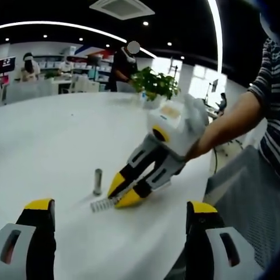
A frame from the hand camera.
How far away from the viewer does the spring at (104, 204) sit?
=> 0.185 m
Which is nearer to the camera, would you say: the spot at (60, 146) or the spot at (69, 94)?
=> the spot at (60, 146)
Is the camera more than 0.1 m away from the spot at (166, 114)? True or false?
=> true
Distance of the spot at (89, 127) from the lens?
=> 0.434 m
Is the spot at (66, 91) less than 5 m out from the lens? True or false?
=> true
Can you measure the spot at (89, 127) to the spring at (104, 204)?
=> 0.321 m
